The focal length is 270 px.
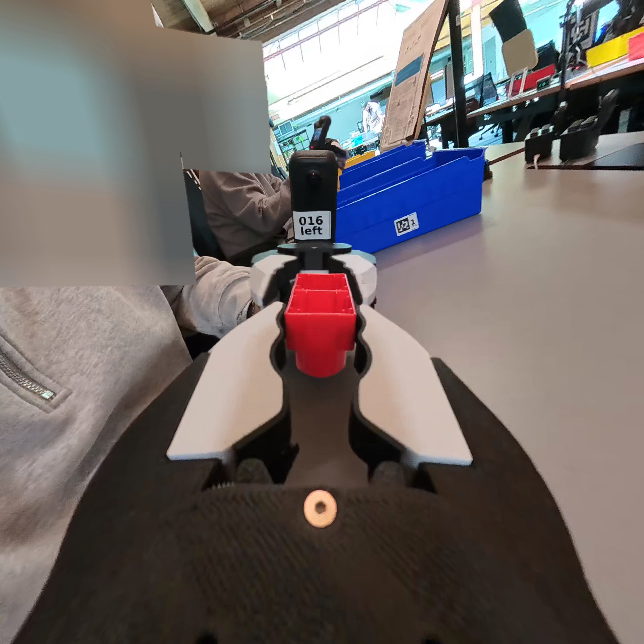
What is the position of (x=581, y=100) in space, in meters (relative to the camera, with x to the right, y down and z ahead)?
(1.600, -1.362, 1.664)

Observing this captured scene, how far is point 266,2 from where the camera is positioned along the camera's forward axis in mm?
4255

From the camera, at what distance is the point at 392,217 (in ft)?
1.58

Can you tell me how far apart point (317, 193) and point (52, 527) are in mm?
318

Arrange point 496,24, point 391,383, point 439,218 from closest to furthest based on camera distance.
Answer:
1. point 391,383
2. point 439,218
3. point 496,24

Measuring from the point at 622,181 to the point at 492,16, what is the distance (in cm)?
265.5

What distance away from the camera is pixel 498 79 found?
16.027ft

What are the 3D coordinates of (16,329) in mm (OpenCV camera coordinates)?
(-220, 5, 195)

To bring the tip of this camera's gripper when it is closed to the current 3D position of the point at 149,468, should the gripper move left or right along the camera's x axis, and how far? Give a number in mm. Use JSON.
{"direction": "left", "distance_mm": 38}

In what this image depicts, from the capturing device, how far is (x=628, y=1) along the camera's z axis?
5.832 ft

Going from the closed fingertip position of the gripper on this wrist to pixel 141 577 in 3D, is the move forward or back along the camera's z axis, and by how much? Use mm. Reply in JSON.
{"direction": "back", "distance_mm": 104}

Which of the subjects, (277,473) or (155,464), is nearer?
(155,464)

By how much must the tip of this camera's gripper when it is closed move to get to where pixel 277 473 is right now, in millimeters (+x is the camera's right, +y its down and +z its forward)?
(-35, 126, 66)

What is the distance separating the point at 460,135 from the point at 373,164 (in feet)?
3.12

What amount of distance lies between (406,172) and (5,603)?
0.78m

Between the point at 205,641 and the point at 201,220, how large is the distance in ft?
4.17

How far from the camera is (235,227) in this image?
1.10 m

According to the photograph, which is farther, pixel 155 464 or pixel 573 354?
pixel 573 354

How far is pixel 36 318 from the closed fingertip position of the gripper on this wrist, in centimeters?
22.9

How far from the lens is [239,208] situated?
101.4cm

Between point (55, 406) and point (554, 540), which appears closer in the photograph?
point (554, 540)

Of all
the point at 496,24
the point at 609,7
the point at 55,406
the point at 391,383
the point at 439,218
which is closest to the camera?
the point at 391,383

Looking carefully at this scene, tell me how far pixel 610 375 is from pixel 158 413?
0.26m

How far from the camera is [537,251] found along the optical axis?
0.33 m

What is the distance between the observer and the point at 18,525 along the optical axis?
0.16 metres

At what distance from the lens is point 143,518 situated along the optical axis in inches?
2.05

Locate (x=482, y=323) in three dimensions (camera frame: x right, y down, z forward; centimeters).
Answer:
(15.7, 0.1, 26.5)
